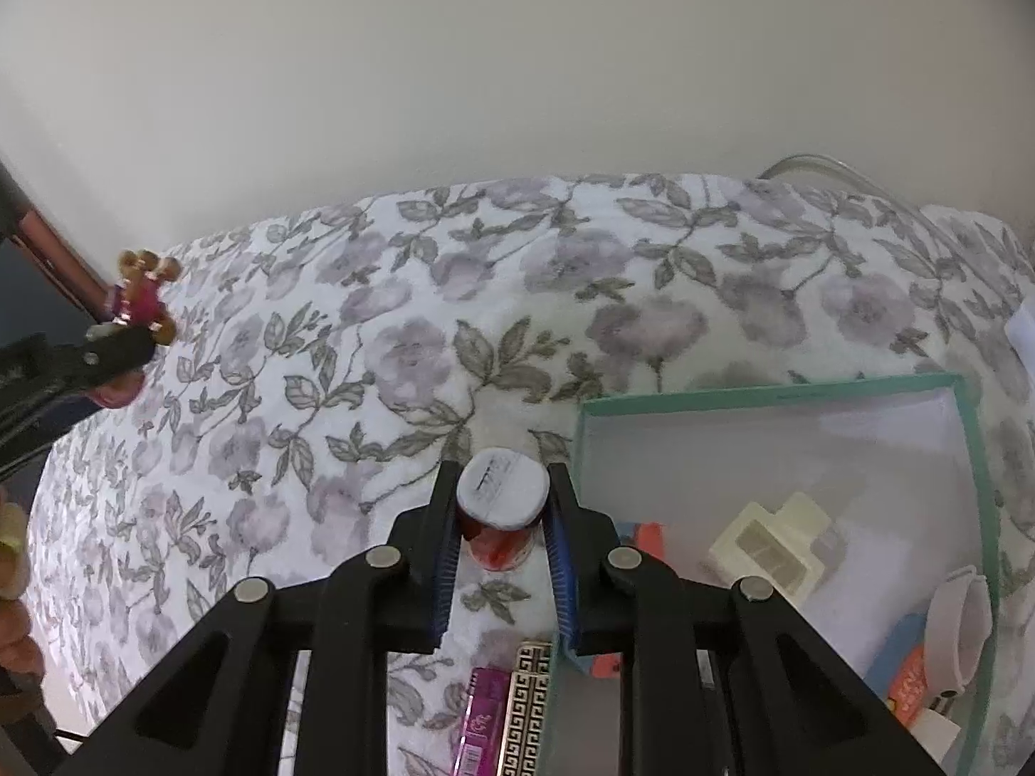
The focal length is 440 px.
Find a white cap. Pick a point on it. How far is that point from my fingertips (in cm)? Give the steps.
Where the fingertips would meet: at (501, 478), depth ≈ 12.9 cm
White cap: at (503, 485), depth ≈ 9.9 cm
Forward = object depth - fingertip depth = 9.9 - 12.9 = -3.0 cm
Right of the fingertips ≈ 0.0 cm
Down from the fingertips ≈ -0.7 cm
Straight-line distance = sqrt(forward^2 + right^2 + down^2) = sqrt((-3.0)^2 + 0.0^2 + (-0.7)^2) = 3.1 cm
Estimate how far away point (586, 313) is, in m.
0.270
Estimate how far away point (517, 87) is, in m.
0.326
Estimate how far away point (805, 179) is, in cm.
29.4
